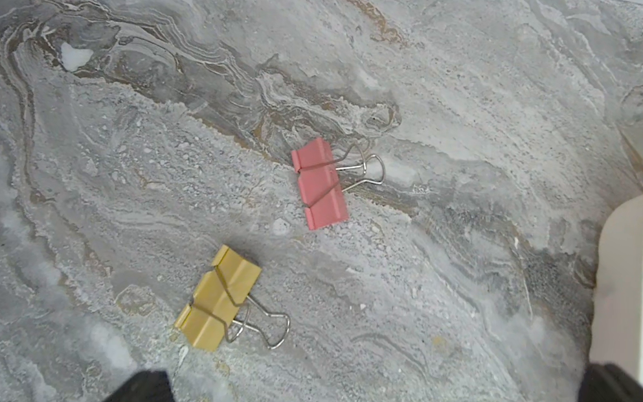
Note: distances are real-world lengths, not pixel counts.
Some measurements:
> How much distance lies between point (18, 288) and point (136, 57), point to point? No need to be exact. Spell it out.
Fifteen centimetres.
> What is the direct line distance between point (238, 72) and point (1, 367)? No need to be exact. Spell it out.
Twenty-one centimetres.
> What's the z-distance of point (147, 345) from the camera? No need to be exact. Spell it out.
Twenty-eight centimetres.
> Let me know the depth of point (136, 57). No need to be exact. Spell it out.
Thirty-one centimetres.
